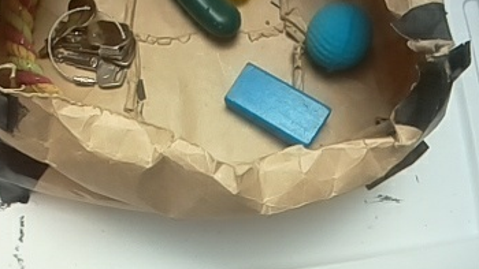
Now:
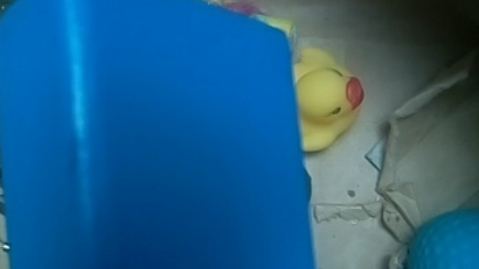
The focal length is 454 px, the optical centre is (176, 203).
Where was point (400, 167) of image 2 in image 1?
[290, 2]
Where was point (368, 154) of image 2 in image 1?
[272, 0]
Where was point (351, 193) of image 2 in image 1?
[267, 22]
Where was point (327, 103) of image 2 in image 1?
out of view
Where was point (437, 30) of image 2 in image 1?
out of view
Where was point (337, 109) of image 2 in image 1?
out of view
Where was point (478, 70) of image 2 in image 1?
out of view
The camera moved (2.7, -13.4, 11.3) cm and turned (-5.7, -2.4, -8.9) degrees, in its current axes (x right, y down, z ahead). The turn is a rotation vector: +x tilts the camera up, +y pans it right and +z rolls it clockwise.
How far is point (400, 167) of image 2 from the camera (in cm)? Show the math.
Same point in image 1: (290, 2)
Lens distortion: small
Without the rotation = (290, 2) rotated by (5.7, 2.4, 8.9) degrees = (352, -34)
Parallax in y = -34 − 167 = -201 px
Pixels from centre = -34 − 203 = -237 px
Depth = (focal length × move down − pixels from centre × move ahead) ÷ parallax = (454 × (-13.4) − (-237) × 11.3) ÷ (-201) = (-6083.6 − (-2678.1)) ÷ (-201) = -3405.5 ÷ (-201) = 16.9 cm
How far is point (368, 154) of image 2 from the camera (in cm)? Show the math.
Same point in image 1: (272, 0)
Lens distortion: small
Without the rotation = (272, 0) rotated by (5.7, 2.4, 8.9) degrees = (333, -39)
Parallax in y = -39 − 154 = -193 px
Pixels from centre = -39 − 203 = -242 px
Depth = (focal length × move down − pixels from centre × move ahead) ÷ parallax = (454 × (-13.4) − (-242) × 11.3) ÷ (-193) = (-6083.6 − (-2734.6)) ÷ (-193) = -3349 ÷ (-193) = 17.4 cm
